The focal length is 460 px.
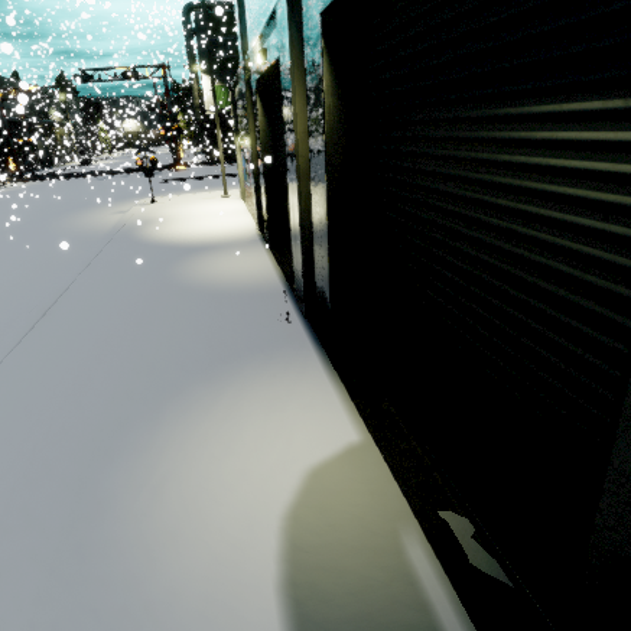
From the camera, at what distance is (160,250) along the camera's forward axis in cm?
1355

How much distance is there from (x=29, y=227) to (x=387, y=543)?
872 inches

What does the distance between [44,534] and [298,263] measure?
5.49m

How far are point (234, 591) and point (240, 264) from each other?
900 cm

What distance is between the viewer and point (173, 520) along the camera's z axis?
13.1 feet

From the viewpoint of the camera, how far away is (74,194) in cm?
3204

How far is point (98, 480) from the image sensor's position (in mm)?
4481

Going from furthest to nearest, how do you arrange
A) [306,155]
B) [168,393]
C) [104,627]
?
[306,155], [168,393], [104,627]

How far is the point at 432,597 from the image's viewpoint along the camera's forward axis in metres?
3.31

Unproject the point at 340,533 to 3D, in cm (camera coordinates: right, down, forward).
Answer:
(19, 182, 384)

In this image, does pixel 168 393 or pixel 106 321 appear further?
pixel 106 321

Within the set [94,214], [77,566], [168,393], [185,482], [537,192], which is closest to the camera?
[537,192]

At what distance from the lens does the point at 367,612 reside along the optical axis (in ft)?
10.5

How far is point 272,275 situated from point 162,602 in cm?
801

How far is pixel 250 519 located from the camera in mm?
4002

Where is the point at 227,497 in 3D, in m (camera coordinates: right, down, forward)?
(-0.84, 1.69, 4.23)

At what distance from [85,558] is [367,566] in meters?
2.28

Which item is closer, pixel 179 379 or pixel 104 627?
pixel 104 627

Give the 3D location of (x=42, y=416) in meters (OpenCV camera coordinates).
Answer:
(-3.45, 1.27, 5.58)

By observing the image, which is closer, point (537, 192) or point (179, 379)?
point (537, 192)

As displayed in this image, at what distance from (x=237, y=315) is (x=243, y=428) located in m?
3.53

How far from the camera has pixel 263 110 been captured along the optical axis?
13095mm

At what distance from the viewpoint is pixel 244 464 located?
465cm
